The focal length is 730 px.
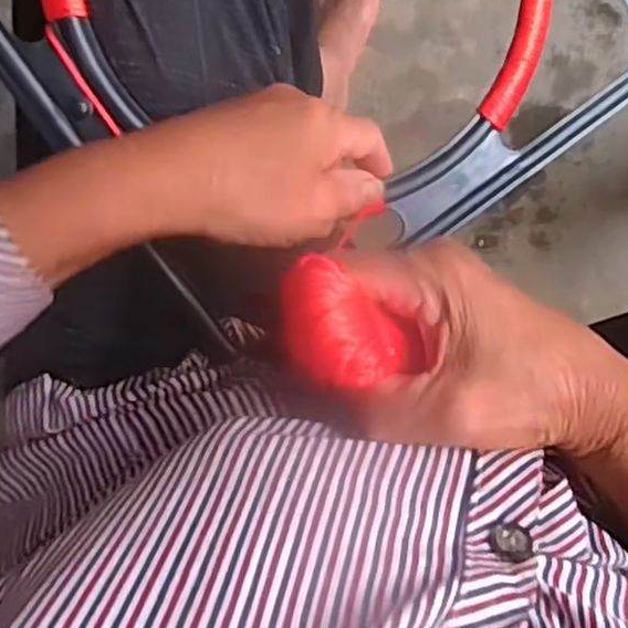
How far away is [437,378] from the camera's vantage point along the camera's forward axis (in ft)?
0.922

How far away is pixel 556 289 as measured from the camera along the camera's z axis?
0.739 m

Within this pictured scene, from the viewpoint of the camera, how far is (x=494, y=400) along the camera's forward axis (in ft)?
0.903

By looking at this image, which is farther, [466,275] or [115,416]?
[115,416]

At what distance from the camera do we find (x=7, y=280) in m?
0.277

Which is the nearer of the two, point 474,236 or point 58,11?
point 58,11

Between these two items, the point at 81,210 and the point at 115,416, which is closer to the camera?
the point at 81,210

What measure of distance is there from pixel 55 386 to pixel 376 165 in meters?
0.192

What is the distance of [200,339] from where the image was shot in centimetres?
38.6

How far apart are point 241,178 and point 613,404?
0.562ft

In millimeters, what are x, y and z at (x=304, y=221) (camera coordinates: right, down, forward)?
(-4, -41, 314)

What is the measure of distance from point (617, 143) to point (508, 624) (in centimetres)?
62.1

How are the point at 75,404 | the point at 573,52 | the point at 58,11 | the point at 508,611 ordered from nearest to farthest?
the point at 508,611
the point at 58,11
the point at 75,404
the point at 573,52

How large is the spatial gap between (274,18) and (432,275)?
0.197 meters

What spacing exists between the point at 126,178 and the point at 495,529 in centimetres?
18.8

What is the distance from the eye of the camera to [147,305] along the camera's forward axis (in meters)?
0.385

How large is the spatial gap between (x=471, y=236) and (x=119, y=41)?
0.500m

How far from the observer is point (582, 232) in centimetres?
74.8

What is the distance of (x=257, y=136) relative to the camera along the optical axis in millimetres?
296

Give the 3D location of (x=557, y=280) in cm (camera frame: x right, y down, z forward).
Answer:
(25.1, -3.7, 74.1)

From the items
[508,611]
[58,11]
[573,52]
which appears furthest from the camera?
[573,52]

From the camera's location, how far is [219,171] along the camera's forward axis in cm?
29.0

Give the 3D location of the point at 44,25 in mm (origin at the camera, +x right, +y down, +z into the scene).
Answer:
(-126, -135, 328)
